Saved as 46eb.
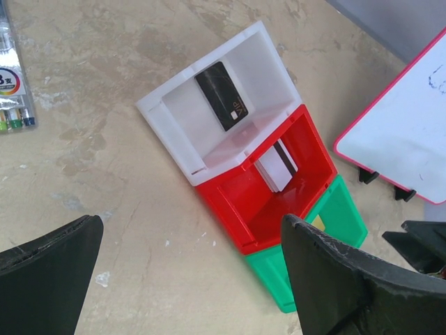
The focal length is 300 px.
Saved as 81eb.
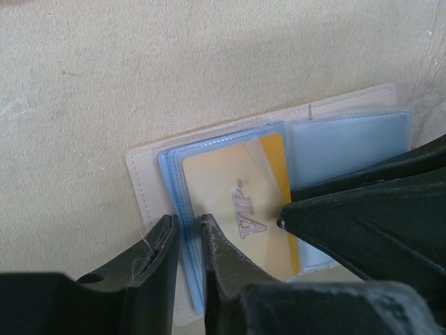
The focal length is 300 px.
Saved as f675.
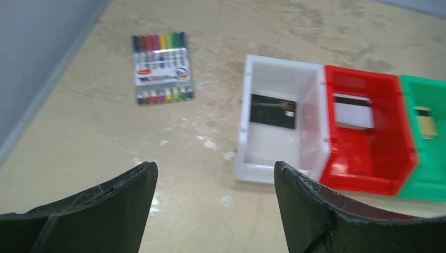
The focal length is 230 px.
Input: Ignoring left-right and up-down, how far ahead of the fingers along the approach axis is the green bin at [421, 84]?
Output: 205 mm
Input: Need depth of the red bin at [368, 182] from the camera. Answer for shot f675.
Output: 317 mm
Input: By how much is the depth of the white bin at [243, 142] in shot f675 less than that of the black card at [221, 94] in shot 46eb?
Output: 128 mm
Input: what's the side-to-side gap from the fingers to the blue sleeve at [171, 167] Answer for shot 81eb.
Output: 9 mm left
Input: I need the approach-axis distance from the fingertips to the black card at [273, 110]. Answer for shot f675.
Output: 205 mm
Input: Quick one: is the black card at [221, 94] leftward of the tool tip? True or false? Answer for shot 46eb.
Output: false
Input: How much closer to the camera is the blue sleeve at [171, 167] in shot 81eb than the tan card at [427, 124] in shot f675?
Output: 244 mm
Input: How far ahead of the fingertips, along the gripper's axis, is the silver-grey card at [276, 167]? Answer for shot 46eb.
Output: 227 mm
